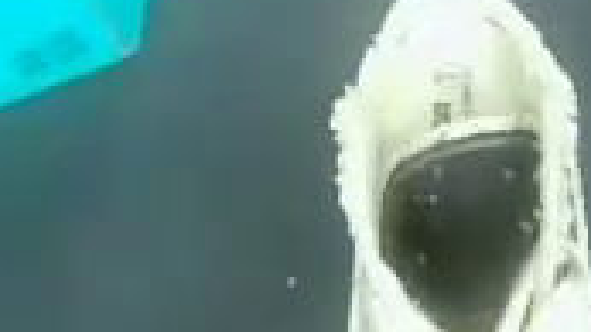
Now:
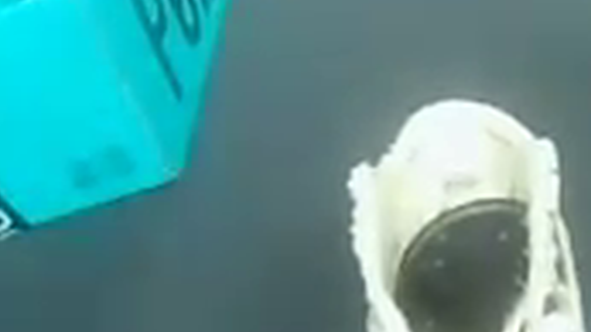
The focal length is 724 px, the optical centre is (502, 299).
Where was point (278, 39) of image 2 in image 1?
out of view
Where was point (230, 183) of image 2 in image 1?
[194, 59]
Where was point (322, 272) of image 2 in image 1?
[301, 176]
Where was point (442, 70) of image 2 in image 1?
out of view
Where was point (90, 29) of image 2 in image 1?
out of view
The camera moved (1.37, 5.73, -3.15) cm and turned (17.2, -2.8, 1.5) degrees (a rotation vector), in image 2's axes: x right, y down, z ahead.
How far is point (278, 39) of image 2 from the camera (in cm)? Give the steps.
Match in image 1: out of view, so can't triangulate
Estimated depth ≈ 51.6 cm
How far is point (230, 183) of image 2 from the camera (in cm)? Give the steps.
Match in image 1: (194, 59)
Lens distortion: too large to triangulate
Estimated depth ≈ 42.3 cm
